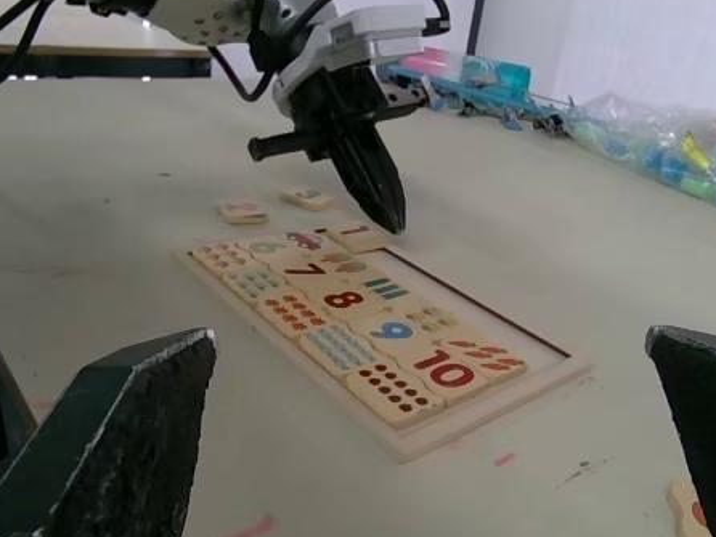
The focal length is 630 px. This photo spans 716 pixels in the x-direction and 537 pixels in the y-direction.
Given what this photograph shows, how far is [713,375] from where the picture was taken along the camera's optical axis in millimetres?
82

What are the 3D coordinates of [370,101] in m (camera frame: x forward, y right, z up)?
(0.400, 0.007, 0.105)

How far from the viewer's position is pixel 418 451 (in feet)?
0.753

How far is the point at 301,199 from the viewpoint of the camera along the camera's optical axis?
459mm

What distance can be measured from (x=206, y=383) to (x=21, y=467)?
0.039 m

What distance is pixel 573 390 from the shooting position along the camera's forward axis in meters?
0.278

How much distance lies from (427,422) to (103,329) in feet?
0.494

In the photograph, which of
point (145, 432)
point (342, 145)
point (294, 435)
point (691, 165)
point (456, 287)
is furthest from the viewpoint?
point (691, 165)

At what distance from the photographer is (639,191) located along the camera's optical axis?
0.615 metres

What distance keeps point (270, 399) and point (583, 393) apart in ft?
0.460

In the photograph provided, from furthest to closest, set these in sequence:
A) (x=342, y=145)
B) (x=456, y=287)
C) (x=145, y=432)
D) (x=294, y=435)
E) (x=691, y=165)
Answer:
(x=691, y=165)
(x=342, y=145)
(x=456, y=287)
(x=294, y=435)
(x=145, y=432)

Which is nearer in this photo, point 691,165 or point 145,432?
point 145,432

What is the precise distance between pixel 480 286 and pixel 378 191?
9.4 centimetres

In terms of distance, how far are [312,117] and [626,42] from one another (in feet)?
2.375

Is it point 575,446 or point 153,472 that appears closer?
point 153,472

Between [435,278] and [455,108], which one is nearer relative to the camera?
[435,278]

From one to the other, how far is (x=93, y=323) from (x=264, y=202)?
0.619 feet

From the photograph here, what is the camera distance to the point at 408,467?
221 millimetres

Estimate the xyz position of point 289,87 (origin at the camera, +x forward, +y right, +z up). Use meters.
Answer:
(0.410, -0.044, 0.117)

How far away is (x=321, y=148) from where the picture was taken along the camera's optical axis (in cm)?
42.6

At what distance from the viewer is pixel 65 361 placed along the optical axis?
25.5 centimetres

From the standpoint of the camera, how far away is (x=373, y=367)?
27.2cm

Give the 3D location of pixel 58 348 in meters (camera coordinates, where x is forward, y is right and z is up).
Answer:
(0.263, -0.127, -0.034)
